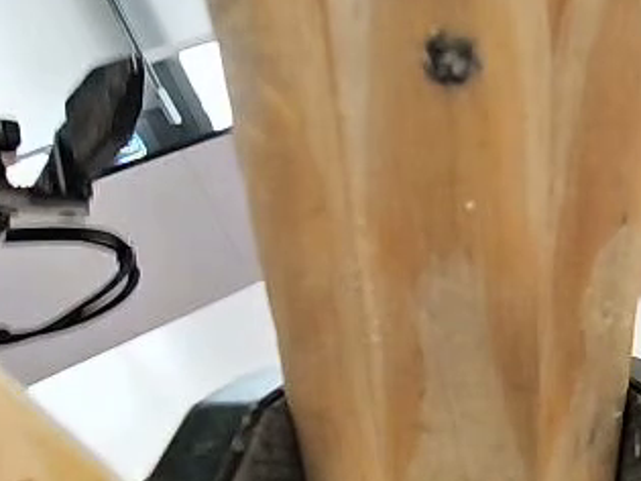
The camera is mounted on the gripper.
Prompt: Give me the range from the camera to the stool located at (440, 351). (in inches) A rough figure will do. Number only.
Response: 3

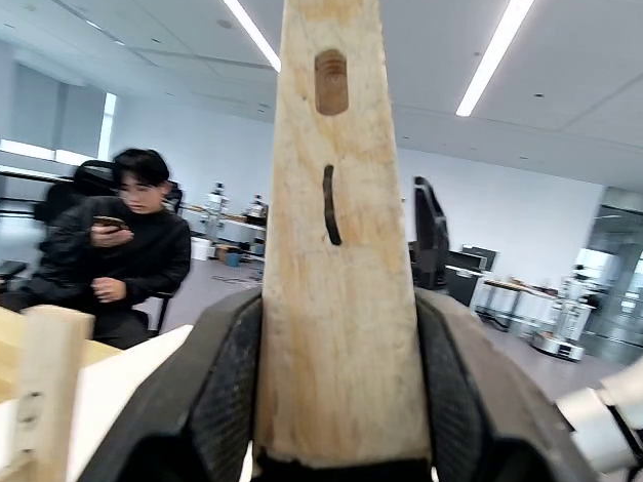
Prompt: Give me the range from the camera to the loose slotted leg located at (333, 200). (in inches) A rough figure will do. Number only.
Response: 3

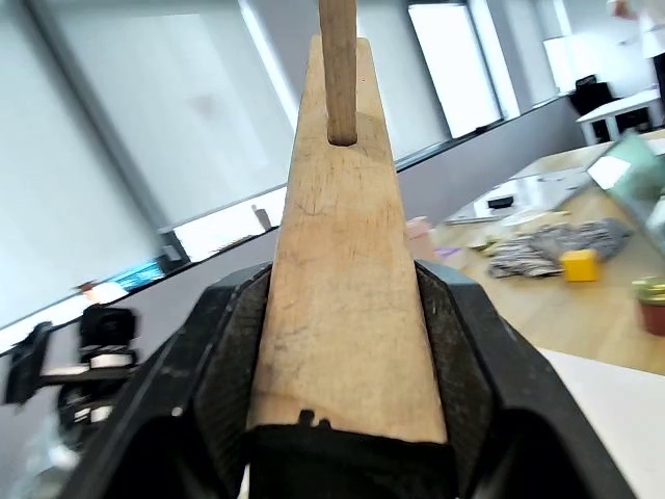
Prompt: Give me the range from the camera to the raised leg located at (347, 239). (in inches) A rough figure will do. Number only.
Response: 4

